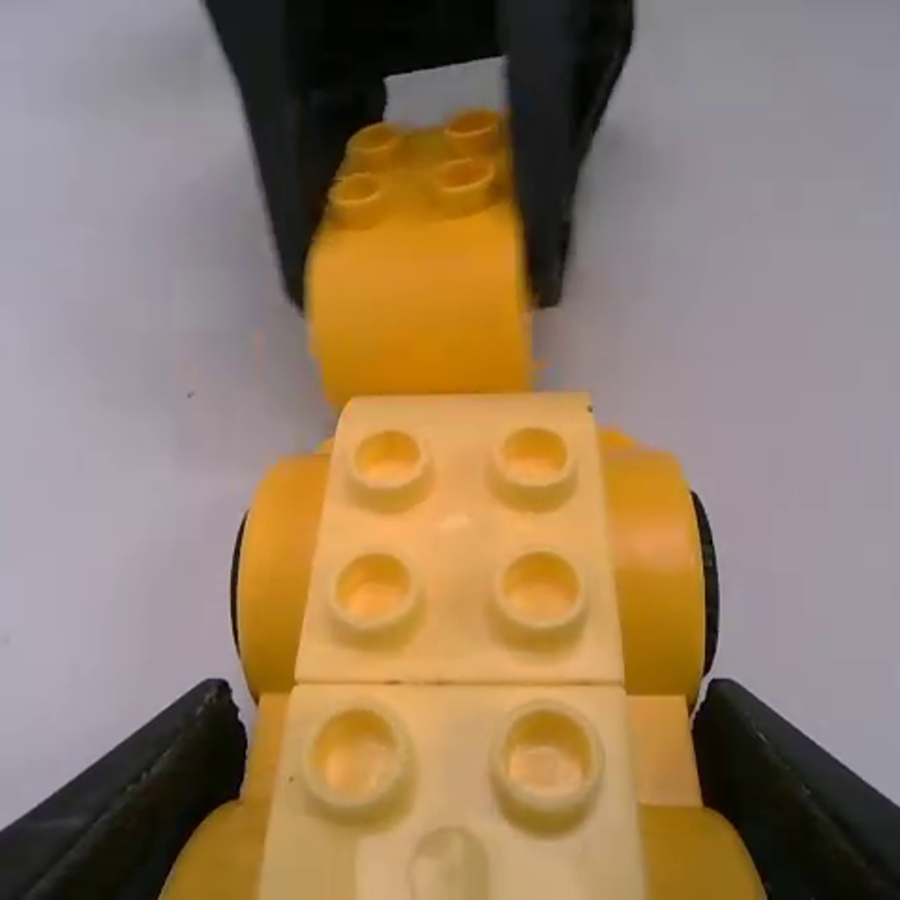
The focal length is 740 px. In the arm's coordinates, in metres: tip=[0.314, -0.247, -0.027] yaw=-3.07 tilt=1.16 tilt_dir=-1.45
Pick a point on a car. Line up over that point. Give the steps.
Car: pixel (458, 565)
Going straight down, the gripper lands at: (462, 722)
Gap right in the picture ≈ 0.003 m
Gap up in the picture ≈ 0.007 m
Picture right, in the arm's axes = (cos(yaw), sin(yaw)) = (cos(-3.07), sin(-3.07)) = (-0.997, -0.072)
Picture up, in the arm's axes = (-sin(yaw), cos(yaw)) = (0.072, -0.997)
Move = gap right × picture right + gap up × picture up = 0.003 × (-0.997, -0.072) + 0.007 × (0.072, -0.997) = (-0.002, -0.007) m
New position = tip + move = (0.314, -0.247) + (-0.002, -0.007) = (0.312, -0.254) m
Length of the move = √((-0.002)² + (-0.007)²) = 0.007 m
Lined up before moving (within 0.02 m)? 0.007 < 0.02, so yes
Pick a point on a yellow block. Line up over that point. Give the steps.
Yellow block: pixel (419, 338)
Going straight down, the gripper lands at: (462, 722)
Gap right in the picture ≈ -0.002 m
Gap up in the picture ≈ 0.049 m
Picture right, in the arm's axes = (cos(yaw), sin(yaw)) = (cos(-3.07), sin(-3.07)) = (-0.997, -0.072)
Picture up, in the arm's axes = (-sin(yaw), cos(yaw)) = (0.072, -0.997)
Move = gap right × picture right + gap up × picture up = -0.002 × (-0.997, -0.072) + 0.049 × (0.072, -0.997) = (0.006, -0.049) m
New position = tip + move = (0.314, -0.247) + (0.006, -0.049) = (0.320, -0.296) m
Length of the move = √(0.006² + (-0.049)²) = 0.049 m
Lined up before moving (within 0.02 m)? 0.049 ≥ 0.02, so no
